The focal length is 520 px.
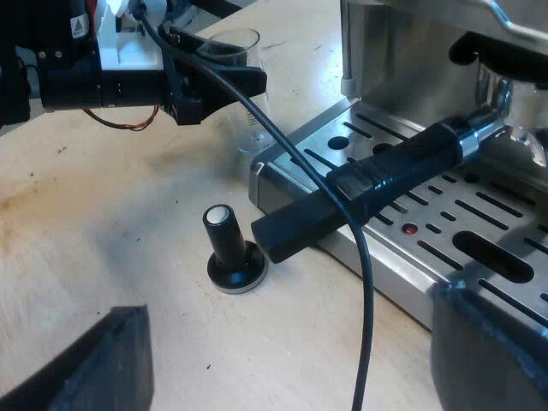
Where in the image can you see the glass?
(233,47)

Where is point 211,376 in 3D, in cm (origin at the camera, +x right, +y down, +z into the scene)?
(-5.1, 11.7, 38.2)

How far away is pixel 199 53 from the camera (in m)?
0.470

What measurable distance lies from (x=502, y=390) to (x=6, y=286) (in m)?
0.487

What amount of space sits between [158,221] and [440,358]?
42.7 cm

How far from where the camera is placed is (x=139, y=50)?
0.426 metres

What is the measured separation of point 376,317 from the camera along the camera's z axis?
394 mm

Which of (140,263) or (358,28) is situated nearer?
(358,28)

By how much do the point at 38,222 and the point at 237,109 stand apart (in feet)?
0.761

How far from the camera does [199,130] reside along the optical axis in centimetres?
59.9

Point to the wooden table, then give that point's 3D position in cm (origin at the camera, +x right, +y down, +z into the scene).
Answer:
(103,223), at (-17.6, 0.8, 51.8)

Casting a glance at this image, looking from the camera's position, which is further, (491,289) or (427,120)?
(427,120)

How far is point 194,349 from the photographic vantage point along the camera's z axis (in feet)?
1.313

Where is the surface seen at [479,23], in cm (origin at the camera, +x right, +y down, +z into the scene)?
(8.1, -7.9, 21.7)

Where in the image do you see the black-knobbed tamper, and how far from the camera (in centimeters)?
[230, 248], 41.1 centimeters

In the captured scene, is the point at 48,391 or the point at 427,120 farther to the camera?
the point at 427,120

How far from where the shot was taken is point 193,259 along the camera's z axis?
464 mm

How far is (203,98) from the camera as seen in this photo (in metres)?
0.439

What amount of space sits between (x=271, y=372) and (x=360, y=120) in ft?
0.764

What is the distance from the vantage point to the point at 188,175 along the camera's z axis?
54.7cm

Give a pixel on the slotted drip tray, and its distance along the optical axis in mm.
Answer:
(445, 214), 381 mm
